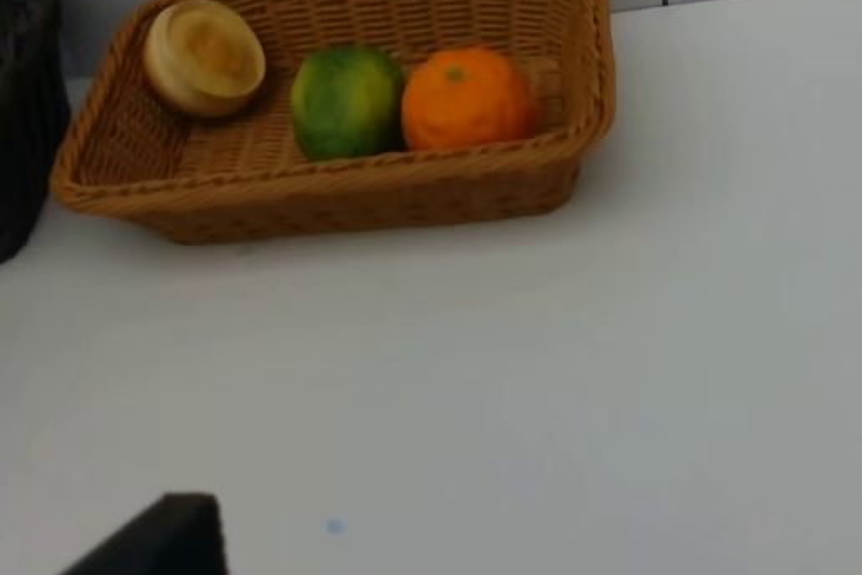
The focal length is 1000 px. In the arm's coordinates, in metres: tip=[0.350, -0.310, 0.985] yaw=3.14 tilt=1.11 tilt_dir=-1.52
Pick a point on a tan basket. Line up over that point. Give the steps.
Tan basket: at (334, 198)
Where the gripper would land: below the picture
Gap right in the picture ≈ -0.134 m
Gap up in the picture ≈ 0.322 m
Picture right, in the arm's axes = (cos(yaw), sin(yaw)) = (cos(3.14), sin(3.14)) = (-1.000, 0.002)
Picture up, in the arm's axes = (-sin(yaw), cos(yaw)) = (-0.002, -1.000)
Move = gap right × picture right + gap up × picture up = -0.134 × (-1.000, 0.002) + 0.322 × (-0.002, -1.000) = (0.133, -0.322) m
New position = tip + move = (0.350, -0.310) + (0.133, -0.322) = (0.483, -0.632) m
Length of the move = √(0.133² + (-0.322)²) = 0.348 m
Already lined up (within 0.02 m)? 0.348 ≥ 0.02, so no
